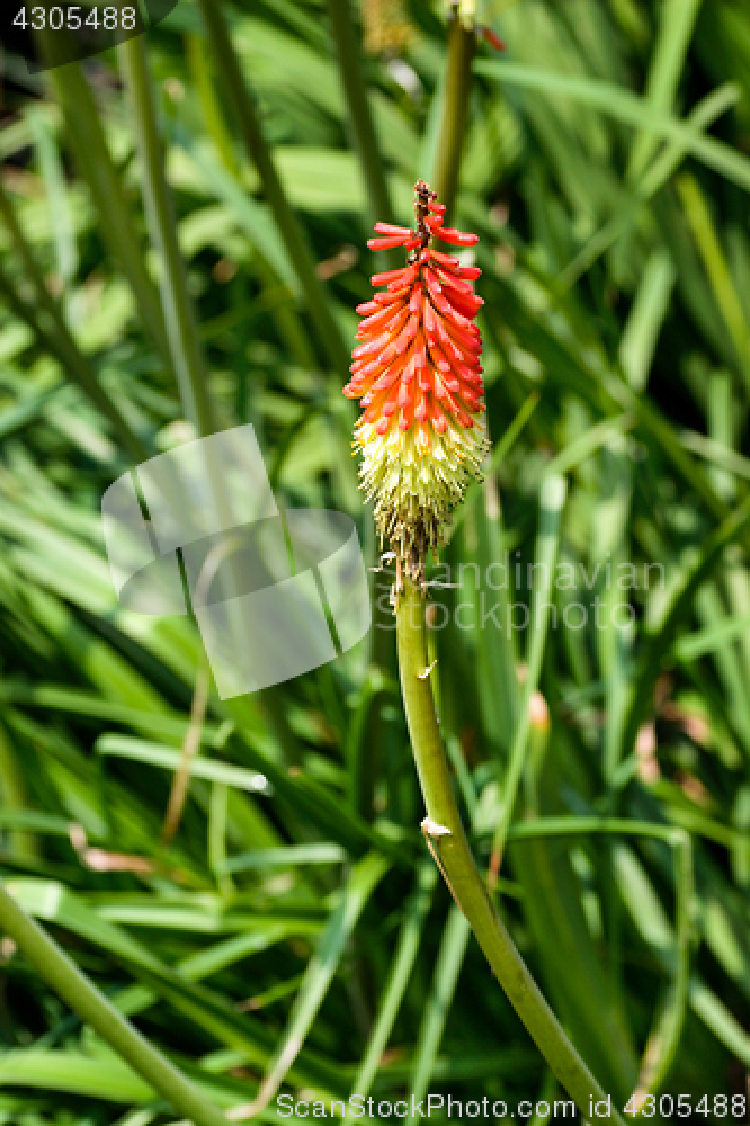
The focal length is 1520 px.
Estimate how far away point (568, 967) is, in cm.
90.3
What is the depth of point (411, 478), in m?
0.621
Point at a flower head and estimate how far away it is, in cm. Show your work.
Position in the image: (417, 383)
Endpoints: (413, 573), (422, 181)
Apparent span = √((422 - 413)² + (573 - 181)²) = 392 px
Actual span ≈ 16.0 cm
Depth = focal length × actual span / apparent span = 1520 × 16.0 / 392 = 62.0 cm
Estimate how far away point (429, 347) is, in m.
0.617
